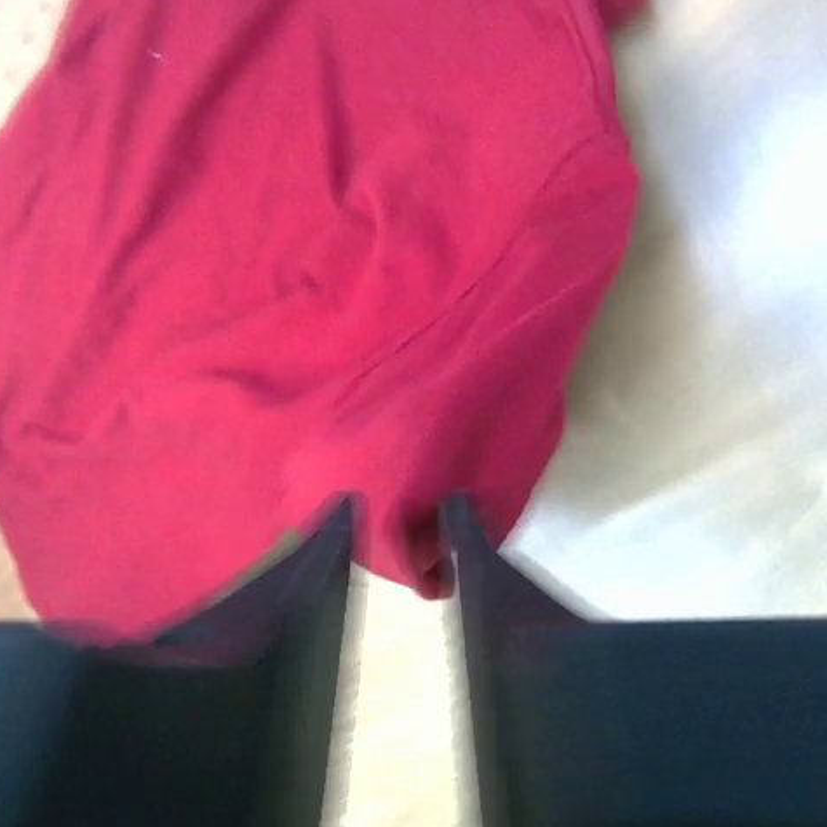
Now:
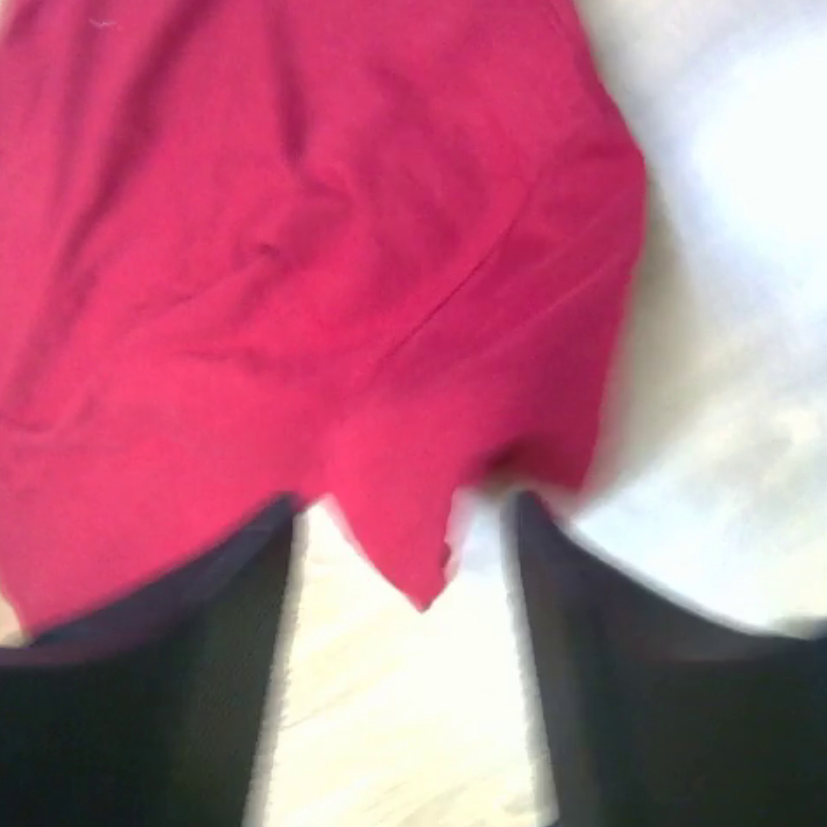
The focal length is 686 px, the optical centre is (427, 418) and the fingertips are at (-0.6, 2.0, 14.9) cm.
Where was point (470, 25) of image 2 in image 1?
[506, 62]
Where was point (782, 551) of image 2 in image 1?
[812, 599]
